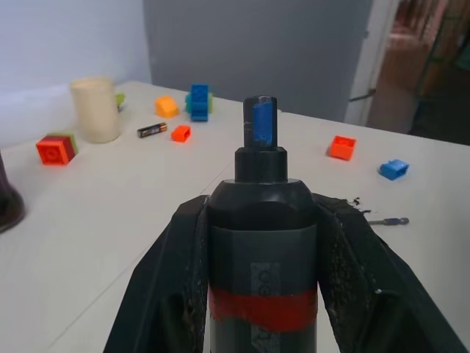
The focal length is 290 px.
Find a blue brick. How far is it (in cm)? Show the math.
Position in the image: (393, 168)
Edge pixels: (383, 164), (405, 175)
Span in the image = √((405 − 383)² + (175 − 164)²) = 25 px
True span ≈ 3.4 cm
Distance from the camera = focal length × true span ÷ span in the image = 290 × 3.4 ÷ 25 = 39.4 cm
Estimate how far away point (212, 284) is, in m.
0.09
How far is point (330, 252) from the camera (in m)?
0.08
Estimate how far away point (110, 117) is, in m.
0.44
